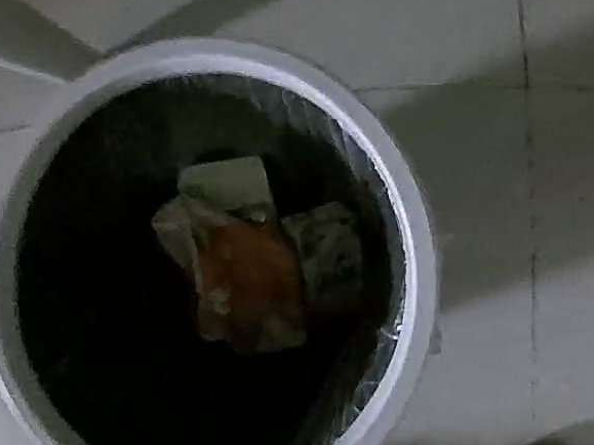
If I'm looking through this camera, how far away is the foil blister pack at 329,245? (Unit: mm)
449 mm
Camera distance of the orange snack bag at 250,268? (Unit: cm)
43.5 cm
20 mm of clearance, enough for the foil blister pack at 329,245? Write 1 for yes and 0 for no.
0
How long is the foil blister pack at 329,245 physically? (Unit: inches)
3.1 in
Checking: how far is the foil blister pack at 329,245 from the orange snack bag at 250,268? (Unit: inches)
2.3 in
